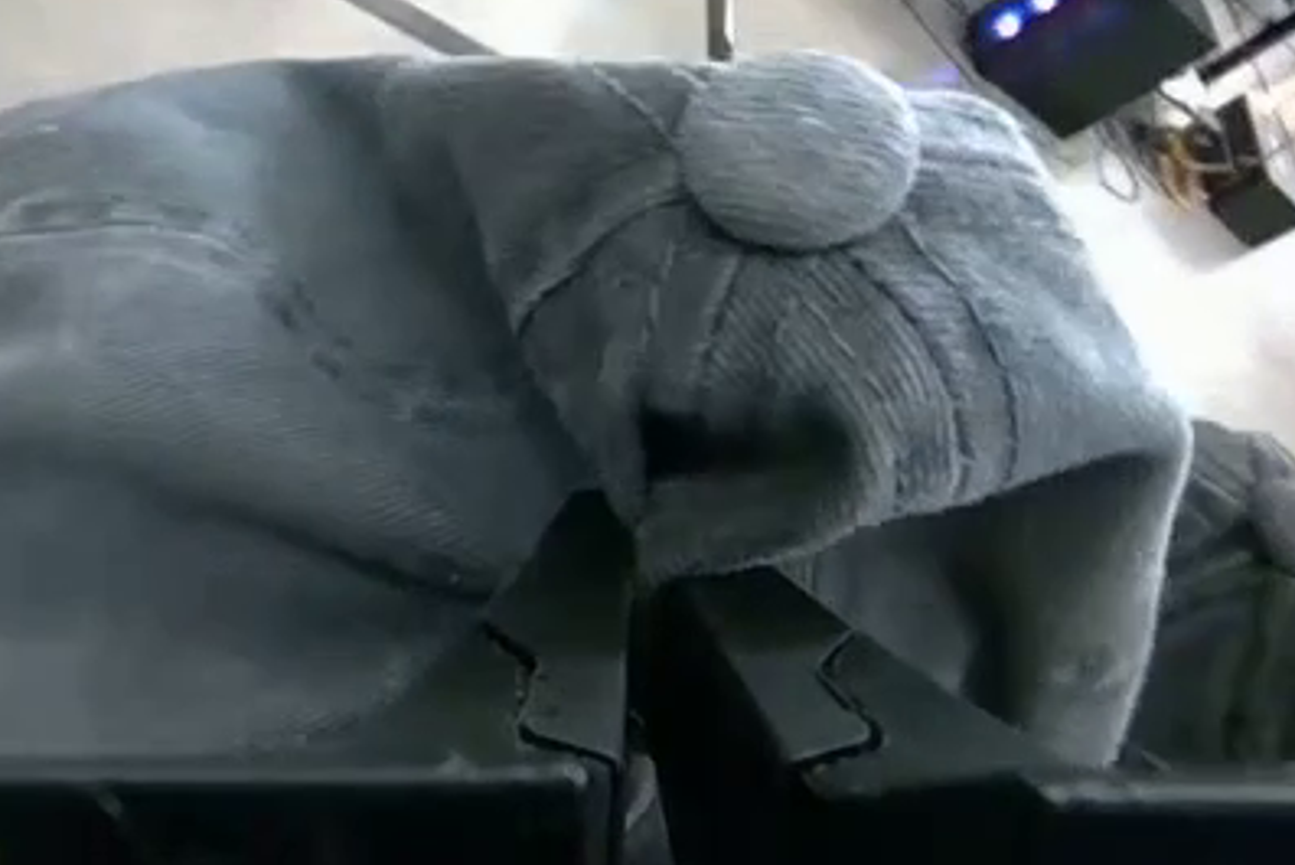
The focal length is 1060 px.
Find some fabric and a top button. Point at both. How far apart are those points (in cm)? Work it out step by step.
Fabric: pixel (106, 497), depth ≈ 9.8 cm
Top button: pixel (800, 148), depth ≈ 9.2 cm
Gap in the image plane ≈ 7.0 cm
Depth gap = 9.8 − 9.2 = 0.6 cm
Total distance = √(gap in the image plane² + depth gap²) = √(7.0² + 0.6²) = 7.0 cm
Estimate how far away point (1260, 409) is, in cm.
346.9
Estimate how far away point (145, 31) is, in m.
1.545
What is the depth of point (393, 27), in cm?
185.7
